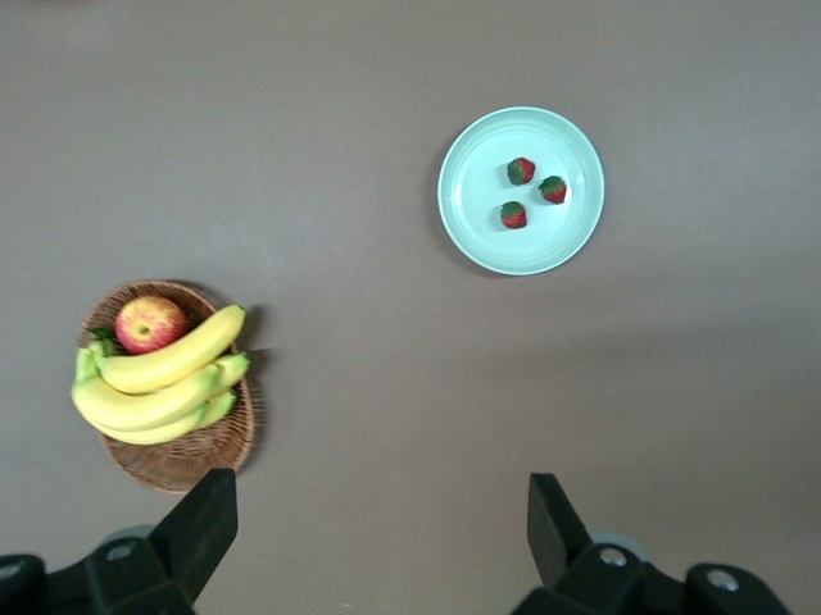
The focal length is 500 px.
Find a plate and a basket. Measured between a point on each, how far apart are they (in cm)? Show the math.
Plate: at (481, 236), depth ≈ 61.8 cm
Basket: at (181, 463), depth ≈ 65.2 cm
Gap in the image plane ≈ 48.9 cm
Depth gap = 65.2 - 61.8 = 3.4 cm
Straight-line distance = √(gap in the image plane² + depth gap²) = √(48.9² + 3.4²) = 49.0 cm
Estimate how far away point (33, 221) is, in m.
0.628
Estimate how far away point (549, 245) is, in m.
0.616
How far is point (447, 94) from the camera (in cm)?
60.6
